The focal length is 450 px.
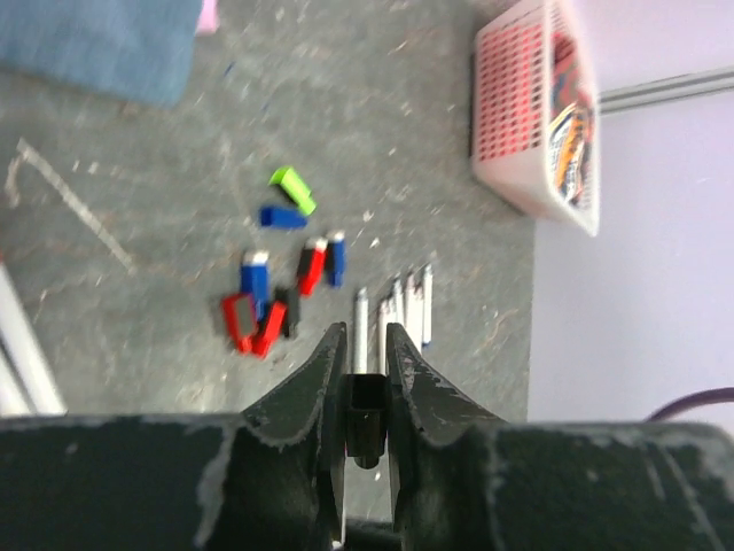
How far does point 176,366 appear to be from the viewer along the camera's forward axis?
0.234 metres

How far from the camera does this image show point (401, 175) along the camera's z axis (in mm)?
426

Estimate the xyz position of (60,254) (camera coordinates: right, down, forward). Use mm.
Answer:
(-135, -9, 190)

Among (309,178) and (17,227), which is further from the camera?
(309,178)

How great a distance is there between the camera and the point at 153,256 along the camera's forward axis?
225mm

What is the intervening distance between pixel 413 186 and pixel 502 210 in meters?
0.271

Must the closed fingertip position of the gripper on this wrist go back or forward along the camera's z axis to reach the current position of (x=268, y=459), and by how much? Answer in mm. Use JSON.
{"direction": "back", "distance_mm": 107}

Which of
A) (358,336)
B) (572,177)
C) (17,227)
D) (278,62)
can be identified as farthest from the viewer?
(572,177)

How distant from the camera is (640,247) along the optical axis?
29.42 inches

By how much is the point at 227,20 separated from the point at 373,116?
0.152m

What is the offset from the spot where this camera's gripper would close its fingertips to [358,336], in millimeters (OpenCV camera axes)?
(-10, 31, 213)

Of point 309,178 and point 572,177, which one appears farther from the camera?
point 572,177

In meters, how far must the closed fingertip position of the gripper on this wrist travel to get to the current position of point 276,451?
0.108

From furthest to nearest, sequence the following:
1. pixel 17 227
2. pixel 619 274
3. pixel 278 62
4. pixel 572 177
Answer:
pixel 619 274
pixel 572 177
pixel 278 62
pixel 17 227

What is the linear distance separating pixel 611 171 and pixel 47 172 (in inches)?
32.74

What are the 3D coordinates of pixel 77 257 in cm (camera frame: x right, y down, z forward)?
(-13.1, -0.8, 19.6)

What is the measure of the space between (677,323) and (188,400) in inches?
29.32

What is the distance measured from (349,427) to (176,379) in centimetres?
15.0

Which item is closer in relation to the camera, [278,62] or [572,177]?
[278,62]

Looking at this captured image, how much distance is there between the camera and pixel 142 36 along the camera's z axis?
194 millimetres

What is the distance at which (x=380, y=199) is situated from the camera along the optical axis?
39.5cm

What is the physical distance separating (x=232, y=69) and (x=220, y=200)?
80 millimetres

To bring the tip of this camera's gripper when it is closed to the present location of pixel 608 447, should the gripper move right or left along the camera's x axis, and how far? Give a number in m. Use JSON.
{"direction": "right", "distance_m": 0.020}

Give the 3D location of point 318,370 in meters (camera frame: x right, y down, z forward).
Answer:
(-0.013, 0.021, 0.101)

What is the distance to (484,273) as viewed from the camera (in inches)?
23.68

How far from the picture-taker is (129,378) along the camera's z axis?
214 millimetres

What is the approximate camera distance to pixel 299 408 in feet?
0.265
